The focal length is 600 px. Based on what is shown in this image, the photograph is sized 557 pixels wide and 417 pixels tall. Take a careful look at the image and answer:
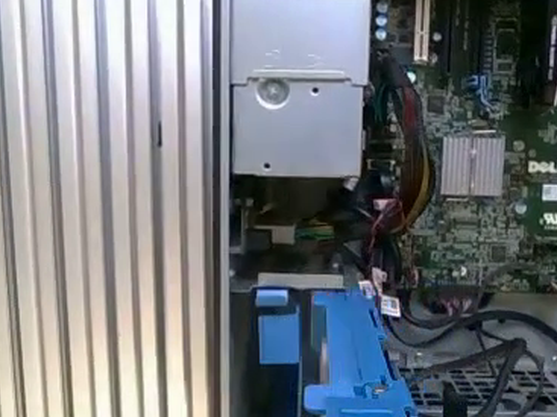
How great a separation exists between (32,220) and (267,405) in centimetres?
25.7

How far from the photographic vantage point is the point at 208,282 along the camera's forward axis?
1.594ft

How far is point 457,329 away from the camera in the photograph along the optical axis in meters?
0.458

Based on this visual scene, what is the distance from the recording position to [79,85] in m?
0.494

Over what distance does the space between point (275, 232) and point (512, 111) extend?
0.207 meters

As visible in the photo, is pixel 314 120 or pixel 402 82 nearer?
pixel 314 120

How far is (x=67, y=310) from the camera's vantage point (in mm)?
500

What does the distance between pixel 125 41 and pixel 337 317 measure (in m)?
0.346

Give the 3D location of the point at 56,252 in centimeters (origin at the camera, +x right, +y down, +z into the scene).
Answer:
(-18.2, 3.7, 50.3)

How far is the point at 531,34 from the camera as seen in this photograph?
0.397 metres

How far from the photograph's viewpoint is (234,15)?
0.302 meters

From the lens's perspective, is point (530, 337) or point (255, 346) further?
point (530, 337)

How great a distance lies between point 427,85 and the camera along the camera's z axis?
442 mm

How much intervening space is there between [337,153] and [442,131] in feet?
0.554

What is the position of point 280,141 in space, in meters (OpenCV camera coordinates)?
(0.001, -0.033, 0.304)

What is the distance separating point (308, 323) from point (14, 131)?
1.025ft

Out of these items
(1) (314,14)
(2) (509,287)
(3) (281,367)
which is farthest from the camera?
(2) (509,287)

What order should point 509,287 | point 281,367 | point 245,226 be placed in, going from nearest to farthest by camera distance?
point 245,226 < point 281,367 < point 509,287

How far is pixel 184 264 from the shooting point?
48.6 cm

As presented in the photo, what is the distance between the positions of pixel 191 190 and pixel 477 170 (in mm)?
219

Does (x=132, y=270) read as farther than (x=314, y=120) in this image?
Yes

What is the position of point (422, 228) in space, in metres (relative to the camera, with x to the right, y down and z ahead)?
(0.108, 0.015, 0.448)

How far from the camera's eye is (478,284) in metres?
0.447
